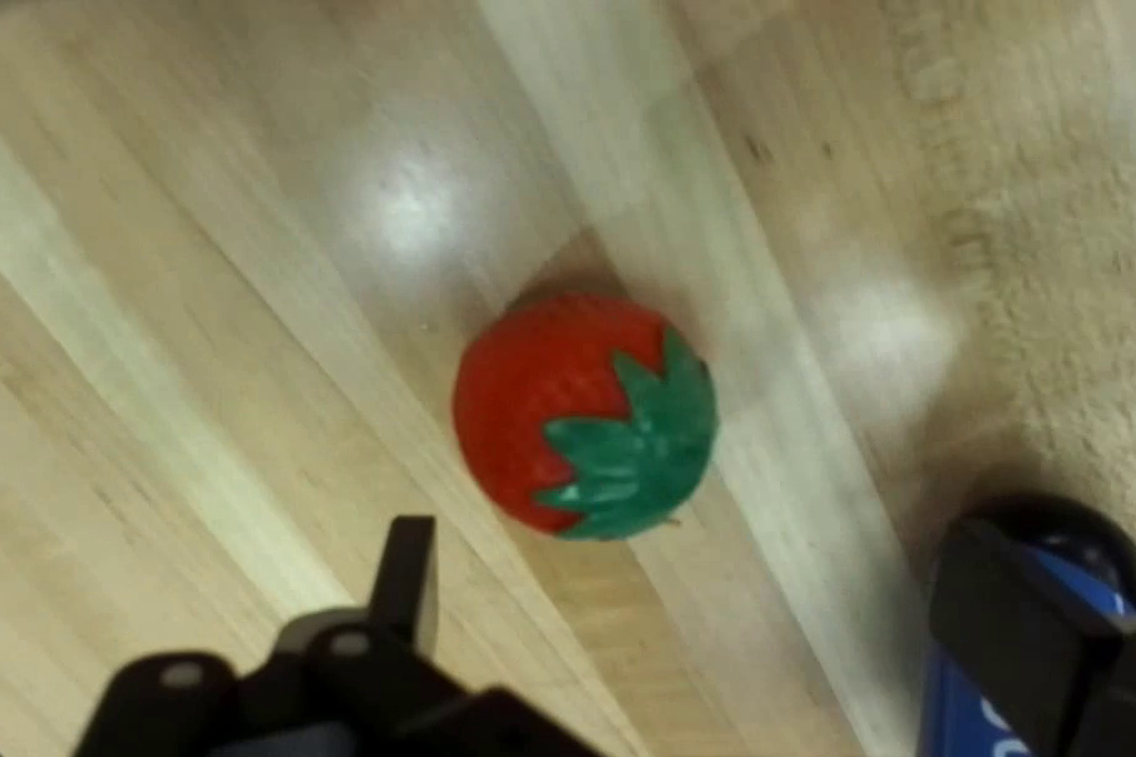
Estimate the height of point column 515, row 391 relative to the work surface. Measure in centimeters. 3.0
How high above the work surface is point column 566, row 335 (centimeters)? 2.3
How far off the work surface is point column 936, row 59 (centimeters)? 0.0
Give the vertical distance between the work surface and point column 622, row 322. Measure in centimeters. 1.8
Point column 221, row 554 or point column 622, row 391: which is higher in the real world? point column 622, row 391
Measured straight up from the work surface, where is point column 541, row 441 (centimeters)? 3.5
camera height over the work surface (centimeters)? 15.9
